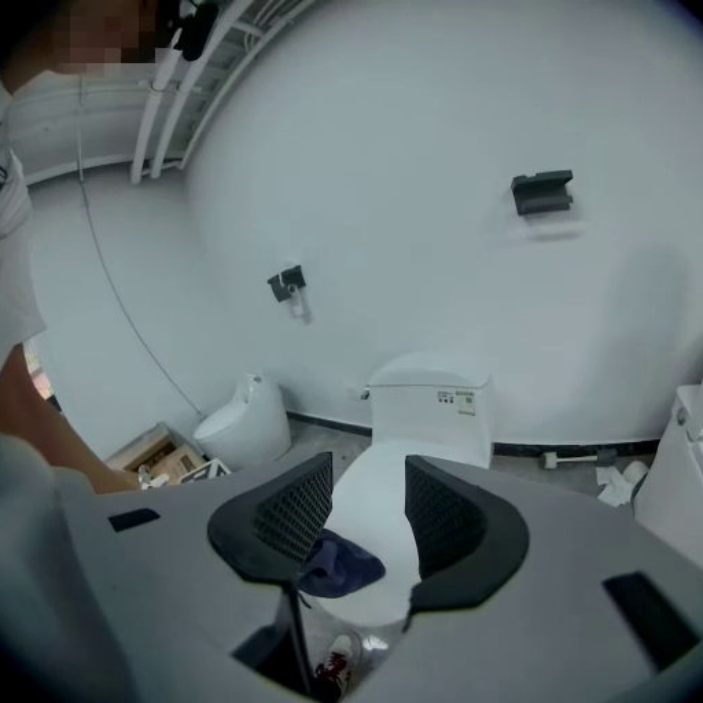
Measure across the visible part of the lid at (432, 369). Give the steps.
Real span ~ 29.6 cm
Edges: (382, 369), (484, 370)
Apparent span = sqrt((484 - 382)**2 + (370 - 369)**2) = 102 px
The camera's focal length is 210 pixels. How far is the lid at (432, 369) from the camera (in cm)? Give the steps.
Depth = focal length * real span / apparent span = 210 * 29.6 / 102 = 60.9 cm
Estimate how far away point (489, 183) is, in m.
0.473
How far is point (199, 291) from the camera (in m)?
1.419
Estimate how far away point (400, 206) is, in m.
0.641
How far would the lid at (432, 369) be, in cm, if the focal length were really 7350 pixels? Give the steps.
Depth = focal length * real span / apparent span = 7350 * 29.6 / 102 = 2132.9 cm
